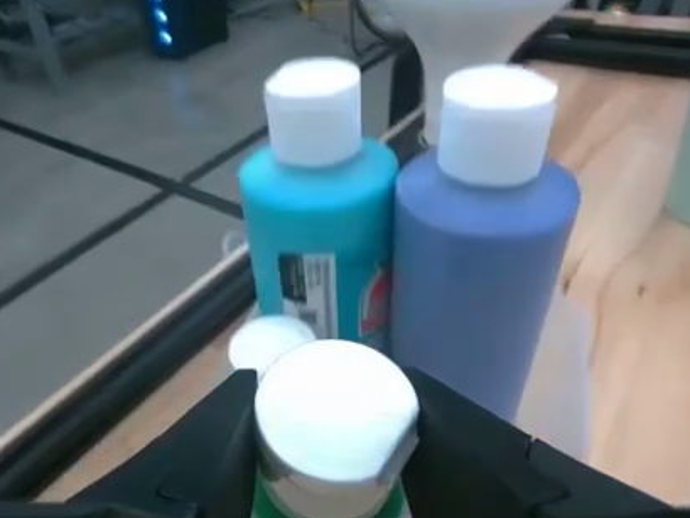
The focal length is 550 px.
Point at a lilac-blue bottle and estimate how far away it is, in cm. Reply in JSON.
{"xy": [488, 199], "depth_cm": 14.3}
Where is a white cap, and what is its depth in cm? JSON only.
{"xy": [500, 103], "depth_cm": 13.2}
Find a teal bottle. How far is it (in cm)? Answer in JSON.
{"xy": [319, 176], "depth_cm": 15.9}
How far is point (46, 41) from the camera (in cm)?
299.0
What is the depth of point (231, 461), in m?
0.070
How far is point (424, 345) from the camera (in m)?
0.179
